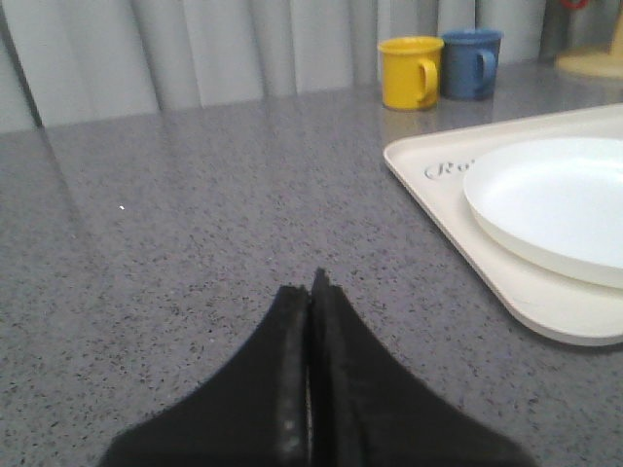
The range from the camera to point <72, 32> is 58.9cm.
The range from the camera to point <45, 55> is 59.6cm.
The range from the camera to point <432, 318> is 25.6cm.
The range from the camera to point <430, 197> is 37.3cm.
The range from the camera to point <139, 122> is 62.9cm.
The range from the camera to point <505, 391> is 21.2cm.
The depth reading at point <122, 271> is 32.4cm.
